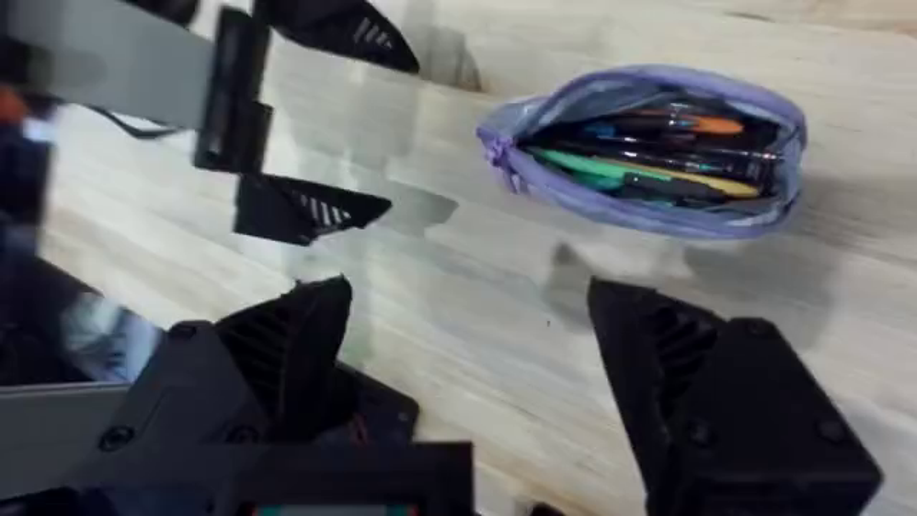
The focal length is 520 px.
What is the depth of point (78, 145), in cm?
70.8
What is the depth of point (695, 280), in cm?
38.6
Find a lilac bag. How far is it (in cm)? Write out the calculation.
Pixel: (616, 91)
Edge pixels: (487, 117), (799, 172)
Size in pixels = sqrt((799 - 487)**2 + (172 - 117)**2) = 317 px
True size ~ 20.6 cm
Distance = focal length * true size / size in pixels = 520 * 20.6 / 317 = 33.8 cm
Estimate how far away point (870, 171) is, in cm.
33.7
